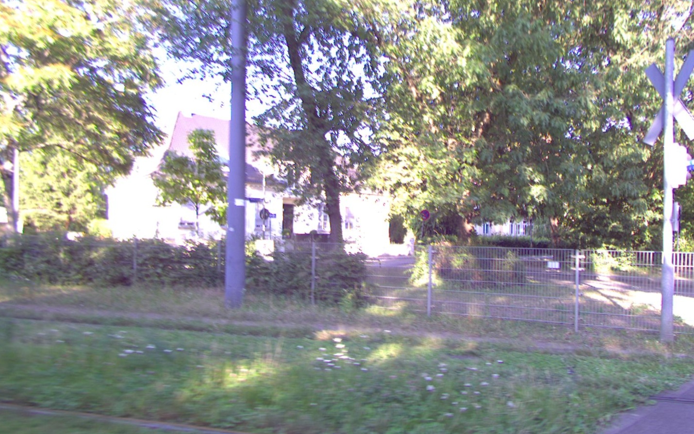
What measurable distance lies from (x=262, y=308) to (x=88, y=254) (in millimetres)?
6880

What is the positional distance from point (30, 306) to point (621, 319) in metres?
11.2

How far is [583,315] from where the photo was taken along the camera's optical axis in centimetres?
820

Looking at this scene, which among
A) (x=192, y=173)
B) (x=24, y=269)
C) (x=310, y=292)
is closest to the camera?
(x=310, y=292)

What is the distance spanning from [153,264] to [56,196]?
111 feet

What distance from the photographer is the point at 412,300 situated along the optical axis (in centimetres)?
1031

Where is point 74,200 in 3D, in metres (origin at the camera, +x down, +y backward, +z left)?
(-1.21, -39.94, 21.87)

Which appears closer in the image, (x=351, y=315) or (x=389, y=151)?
(x=351, y=315)

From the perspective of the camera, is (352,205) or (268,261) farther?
(352,205)

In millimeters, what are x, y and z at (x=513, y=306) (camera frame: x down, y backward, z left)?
(1759, -9643, -3421)

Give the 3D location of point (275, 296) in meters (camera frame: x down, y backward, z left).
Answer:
(1.54, -9.77, 1.43)

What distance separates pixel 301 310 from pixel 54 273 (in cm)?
822

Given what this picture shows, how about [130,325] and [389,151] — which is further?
[389,151]

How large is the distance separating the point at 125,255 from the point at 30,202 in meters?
33.1

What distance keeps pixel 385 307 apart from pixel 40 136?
20.1 meters

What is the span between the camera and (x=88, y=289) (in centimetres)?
1208

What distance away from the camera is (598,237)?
20770mm

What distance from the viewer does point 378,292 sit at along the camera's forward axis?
11.2 meters

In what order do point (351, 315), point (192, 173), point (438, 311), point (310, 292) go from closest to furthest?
point (351, 315)
point (438, 311)
point (310, 292)
point (192, 173)

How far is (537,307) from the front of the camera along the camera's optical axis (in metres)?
9.63

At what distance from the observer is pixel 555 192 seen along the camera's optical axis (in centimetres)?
1260

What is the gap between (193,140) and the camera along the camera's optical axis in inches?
898

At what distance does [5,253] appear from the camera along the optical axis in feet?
45.8
